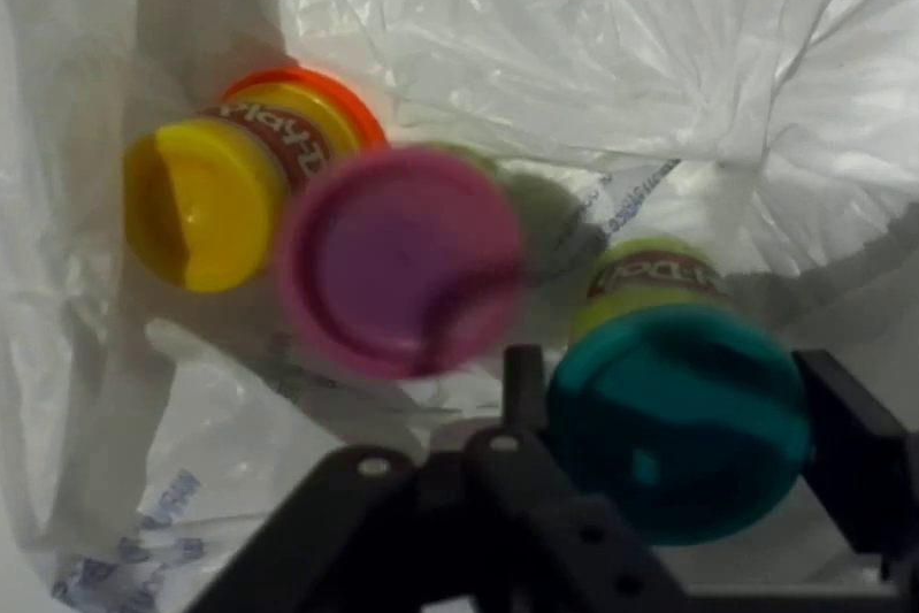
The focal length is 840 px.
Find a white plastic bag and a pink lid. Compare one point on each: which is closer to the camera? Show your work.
White plastic bag: pixel (756, 46), depth ≈ 19.5 cm
Pink lid: pixel (403, 236), depth ≈ 16.5 cm
Comparison: 16.5 < 19.5
Closer: pink lid
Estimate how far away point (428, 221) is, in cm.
16.6
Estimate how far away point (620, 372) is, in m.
0.15
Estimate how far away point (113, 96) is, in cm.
17.1
